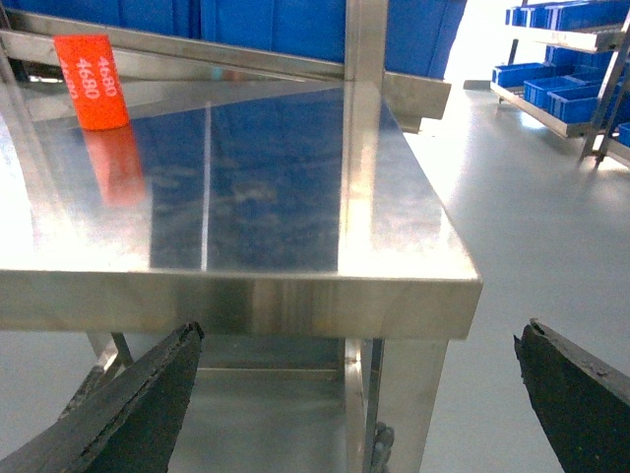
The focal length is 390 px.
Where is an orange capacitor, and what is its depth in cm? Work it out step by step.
Position in the image: (86, 56)
Edge pixels: (68, 86), (117, 74)
Size in the image = sqrt((117 - 68)^2 + (86 - 74)^2) = 50 px
Actual size ≈ 4.7 cm
Depth = focal length * actual size / size in the image = 390 * 4.7 / 50 = 36.7 cm
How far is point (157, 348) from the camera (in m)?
0.089
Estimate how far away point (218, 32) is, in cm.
70.9
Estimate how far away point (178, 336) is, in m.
0.093
